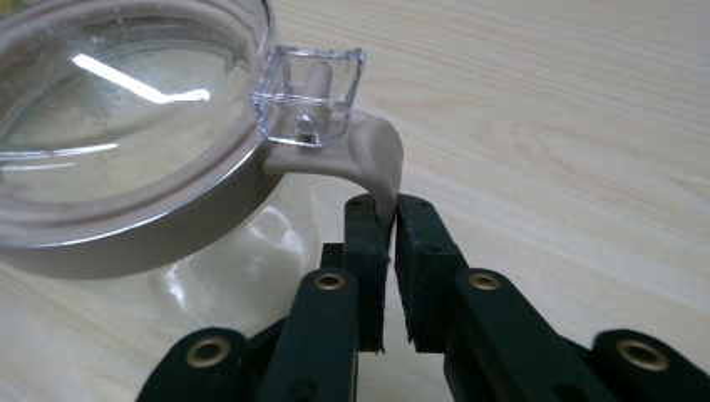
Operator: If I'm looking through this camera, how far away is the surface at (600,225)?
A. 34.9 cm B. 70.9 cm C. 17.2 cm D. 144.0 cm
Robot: C. 17.2 cm
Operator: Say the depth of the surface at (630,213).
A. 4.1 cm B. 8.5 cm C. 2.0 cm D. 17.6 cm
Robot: D. 17.6 cm
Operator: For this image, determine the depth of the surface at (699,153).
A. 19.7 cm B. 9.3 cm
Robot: A. 19.7 cm
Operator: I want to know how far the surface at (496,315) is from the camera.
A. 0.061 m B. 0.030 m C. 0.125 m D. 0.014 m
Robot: A. 0.061 m
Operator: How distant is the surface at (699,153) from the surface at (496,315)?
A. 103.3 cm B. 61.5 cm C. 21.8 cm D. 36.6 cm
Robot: C. 21.8 cm
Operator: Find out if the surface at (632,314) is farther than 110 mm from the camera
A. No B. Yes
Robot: B. Yes
